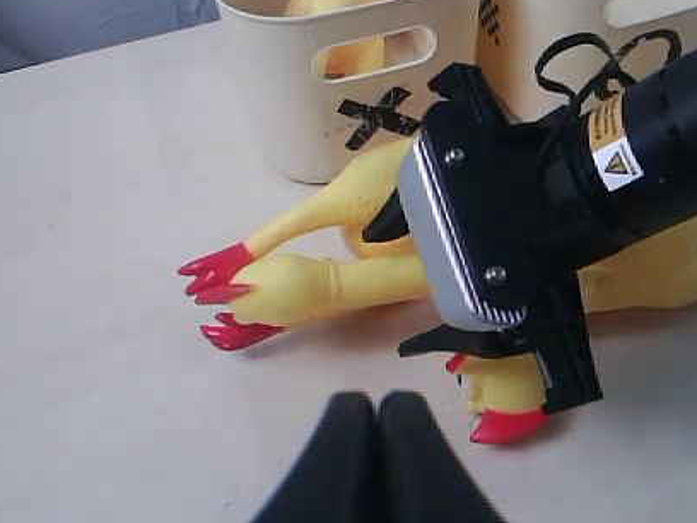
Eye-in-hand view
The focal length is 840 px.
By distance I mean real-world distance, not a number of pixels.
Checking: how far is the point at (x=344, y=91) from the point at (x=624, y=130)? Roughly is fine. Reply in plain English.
The distance is about 10 inches.
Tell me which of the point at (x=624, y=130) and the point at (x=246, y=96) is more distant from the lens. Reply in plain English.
The point at (x=246, y=96) lies farther out.
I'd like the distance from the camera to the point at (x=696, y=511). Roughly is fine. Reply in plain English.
16 inches or so.
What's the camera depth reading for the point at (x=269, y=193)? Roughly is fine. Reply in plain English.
That's 24 inches.
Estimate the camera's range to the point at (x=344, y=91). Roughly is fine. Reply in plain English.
21 inches.
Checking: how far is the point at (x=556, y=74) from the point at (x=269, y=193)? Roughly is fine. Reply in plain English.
The distance is about 9 inches.
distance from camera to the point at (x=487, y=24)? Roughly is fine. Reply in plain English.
The depth is 24 inches.
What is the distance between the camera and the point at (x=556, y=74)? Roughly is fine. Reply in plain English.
Approximately 22 inches.
